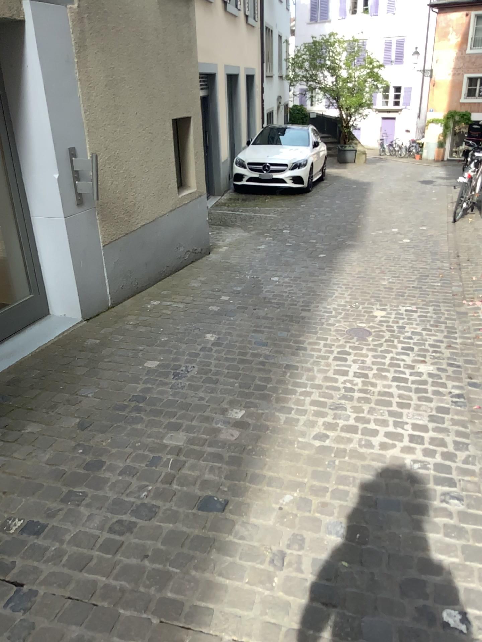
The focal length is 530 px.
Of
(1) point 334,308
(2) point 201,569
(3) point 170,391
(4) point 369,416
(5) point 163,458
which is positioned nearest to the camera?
(2) point 201,569

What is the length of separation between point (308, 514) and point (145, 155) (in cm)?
361

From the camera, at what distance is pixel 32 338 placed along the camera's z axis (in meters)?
3.82

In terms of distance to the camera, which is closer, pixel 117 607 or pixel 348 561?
pixel 117 607

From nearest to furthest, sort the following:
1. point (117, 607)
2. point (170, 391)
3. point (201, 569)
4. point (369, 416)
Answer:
point (117, 607) < point (201, 569) < point (369, 416) < point (170, 391)

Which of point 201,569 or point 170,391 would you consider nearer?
point 201,569

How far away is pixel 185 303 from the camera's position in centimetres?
453

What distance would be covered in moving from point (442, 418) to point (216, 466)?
125 cm

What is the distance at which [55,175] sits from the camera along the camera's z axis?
12.0 ft

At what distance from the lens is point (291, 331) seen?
3.98 metres

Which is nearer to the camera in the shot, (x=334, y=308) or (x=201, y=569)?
(x=201, y=569)

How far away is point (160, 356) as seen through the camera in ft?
11.8

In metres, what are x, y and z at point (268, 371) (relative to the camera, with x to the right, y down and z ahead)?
(0.18, 0.37, 3.39)

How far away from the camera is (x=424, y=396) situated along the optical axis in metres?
3.06

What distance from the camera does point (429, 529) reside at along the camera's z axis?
6.84 feet

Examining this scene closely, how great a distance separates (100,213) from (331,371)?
7.22 feet

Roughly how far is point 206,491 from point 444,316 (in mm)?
2714

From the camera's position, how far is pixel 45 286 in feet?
13.1

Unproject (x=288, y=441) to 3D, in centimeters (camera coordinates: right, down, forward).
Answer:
(24, 64, 266)

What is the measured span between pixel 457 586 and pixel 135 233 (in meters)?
3.76

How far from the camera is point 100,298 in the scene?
14.3ft

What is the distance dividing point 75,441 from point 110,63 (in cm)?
294

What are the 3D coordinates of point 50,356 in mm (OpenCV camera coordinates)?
(-1281, 285, 3588)
